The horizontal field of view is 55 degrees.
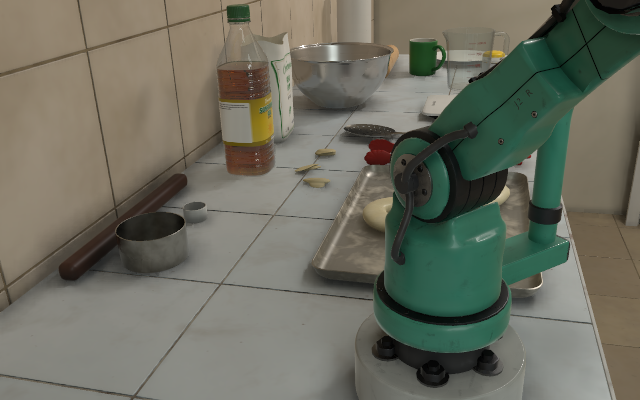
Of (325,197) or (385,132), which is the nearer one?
(325,197)

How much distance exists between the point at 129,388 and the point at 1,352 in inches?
6.18

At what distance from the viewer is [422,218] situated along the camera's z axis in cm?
45.4

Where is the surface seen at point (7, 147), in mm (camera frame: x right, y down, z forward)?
(-345, -58, 674)

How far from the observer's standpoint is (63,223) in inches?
30.50

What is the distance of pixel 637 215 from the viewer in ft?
9.041

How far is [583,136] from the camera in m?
2.795

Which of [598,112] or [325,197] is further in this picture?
[598,112]

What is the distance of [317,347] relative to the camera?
1.965ft

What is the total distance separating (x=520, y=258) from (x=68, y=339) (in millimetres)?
456

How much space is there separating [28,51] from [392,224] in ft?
1.589

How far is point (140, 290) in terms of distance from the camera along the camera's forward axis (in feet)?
2.329

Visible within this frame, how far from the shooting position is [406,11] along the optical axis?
9.108 ft

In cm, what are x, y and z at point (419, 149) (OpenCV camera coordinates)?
(7.0, -3.6, 43.3)

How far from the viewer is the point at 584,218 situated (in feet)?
9.410

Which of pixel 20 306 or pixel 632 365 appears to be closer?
pixel 20 306

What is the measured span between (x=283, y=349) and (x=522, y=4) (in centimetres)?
245.1

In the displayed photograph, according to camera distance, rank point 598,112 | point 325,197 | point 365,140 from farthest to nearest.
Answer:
point 598,112, point 365,140, point 325,197

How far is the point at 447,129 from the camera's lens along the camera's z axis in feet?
1.382

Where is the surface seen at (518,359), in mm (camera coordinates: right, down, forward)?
(162, 130, 500)

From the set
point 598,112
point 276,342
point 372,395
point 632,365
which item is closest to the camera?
point 372,395

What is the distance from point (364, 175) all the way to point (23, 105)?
518mm

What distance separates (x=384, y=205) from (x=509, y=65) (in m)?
0.499
